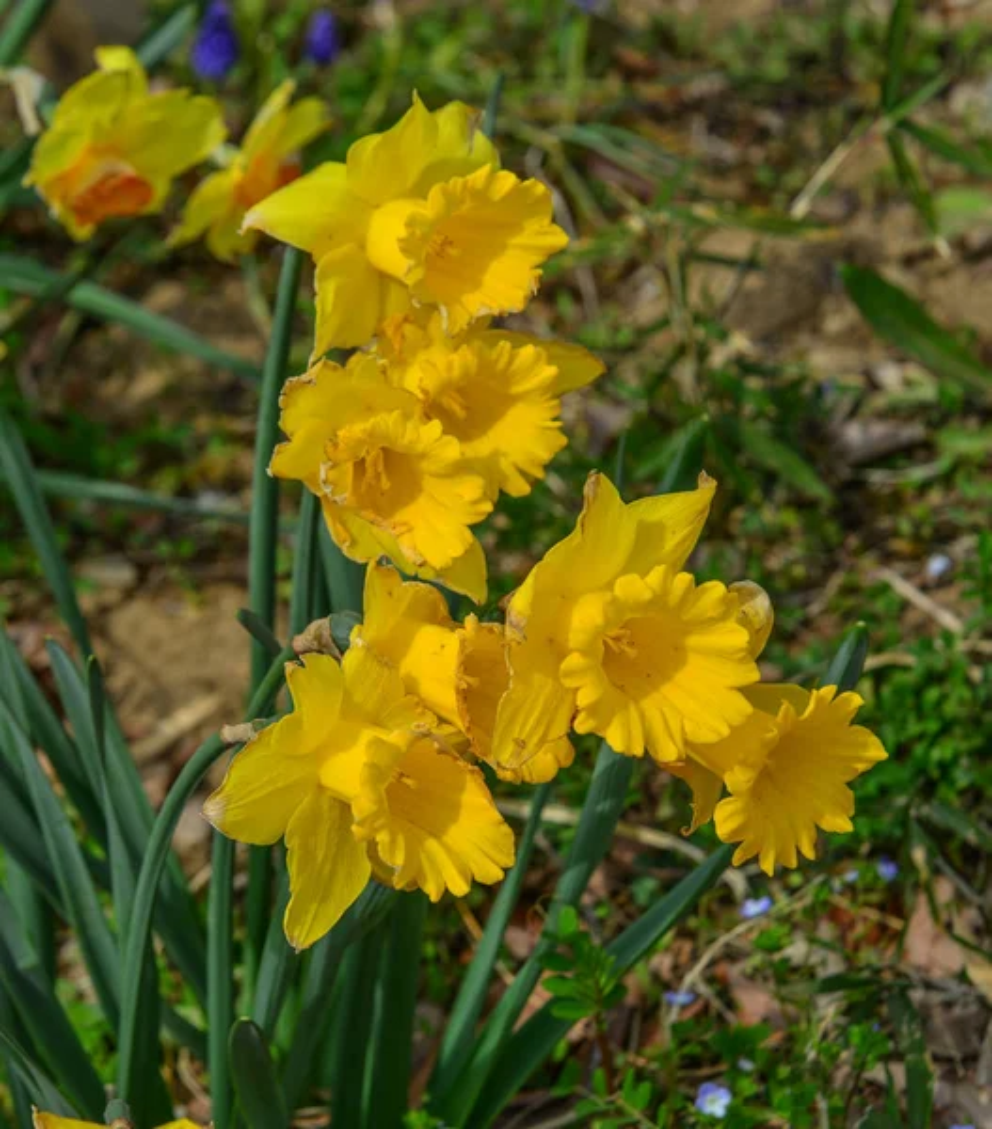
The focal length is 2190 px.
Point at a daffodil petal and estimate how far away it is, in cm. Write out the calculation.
Location: (322, 868)
Edges: (307, 947), (330, 795)
Apparent size = √((330 − 307)² + (947 − 795)²) = 154 px
True size ≈ 4.2 cm
Distance from the camera = focal length × true size ÷ apparent size = 2190 × 4.2 ÷ 154 = 59.7 cm
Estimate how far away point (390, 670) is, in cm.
57.9
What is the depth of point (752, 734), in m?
0.579
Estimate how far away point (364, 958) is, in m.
0.696
